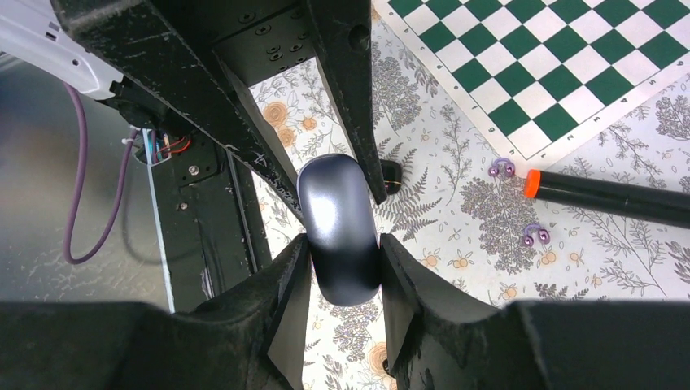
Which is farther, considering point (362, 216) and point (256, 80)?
point (256, 80)

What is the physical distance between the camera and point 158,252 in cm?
50.4

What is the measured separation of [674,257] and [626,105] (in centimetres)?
17.8

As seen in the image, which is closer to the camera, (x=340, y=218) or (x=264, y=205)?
(x=340, y=218)

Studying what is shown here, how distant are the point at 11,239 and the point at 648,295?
2.928 feet

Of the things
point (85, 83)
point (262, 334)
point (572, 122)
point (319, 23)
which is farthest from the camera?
point (572, 122)

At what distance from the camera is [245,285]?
90 millimetres

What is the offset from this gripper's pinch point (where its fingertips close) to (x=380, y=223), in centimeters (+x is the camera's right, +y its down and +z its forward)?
(4.1, 1.3, 29.6)

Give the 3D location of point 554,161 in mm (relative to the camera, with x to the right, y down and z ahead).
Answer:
(244, -45, 414)

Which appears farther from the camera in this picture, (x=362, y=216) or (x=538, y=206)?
(x=538, y=206)

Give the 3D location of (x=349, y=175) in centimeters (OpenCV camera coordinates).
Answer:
(0.0, -0.9, 13.3)

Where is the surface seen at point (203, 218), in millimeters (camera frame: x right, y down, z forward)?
(-206, 28, 498)

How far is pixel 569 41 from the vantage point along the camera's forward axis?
0.437 metres

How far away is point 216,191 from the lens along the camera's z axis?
0.502 m

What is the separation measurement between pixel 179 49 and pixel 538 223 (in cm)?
41.5

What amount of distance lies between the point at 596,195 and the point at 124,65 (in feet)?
1.398

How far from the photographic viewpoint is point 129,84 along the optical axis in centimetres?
40.2

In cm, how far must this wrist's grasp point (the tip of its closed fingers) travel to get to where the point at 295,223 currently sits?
32.6

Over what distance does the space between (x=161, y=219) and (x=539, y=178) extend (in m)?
0.502

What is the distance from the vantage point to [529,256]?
0.401 m

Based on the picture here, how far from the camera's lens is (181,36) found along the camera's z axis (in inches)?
3.75

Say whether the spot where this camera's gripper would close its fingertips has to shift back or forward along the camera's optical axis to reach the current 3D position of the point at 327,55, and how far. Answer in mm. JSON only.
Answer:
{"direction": "back", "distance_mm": 33}

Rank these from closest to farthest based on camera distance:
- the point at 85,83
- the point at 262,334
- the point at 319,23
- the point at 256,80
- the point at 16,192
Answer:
the point at 262,334
the point at 319,23
the point at 256,80
the point at 85,83
the point at 16,192

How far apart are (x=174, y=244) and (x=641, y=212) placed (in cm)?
57.0

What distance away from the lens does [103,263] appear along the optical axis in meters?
0.521

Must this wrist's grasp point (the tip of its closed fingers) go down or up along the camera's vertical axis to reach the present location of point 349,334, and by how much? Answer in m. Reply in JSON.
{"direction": "down", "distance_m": 0.147}

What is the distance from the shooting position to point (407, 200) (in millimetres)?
444
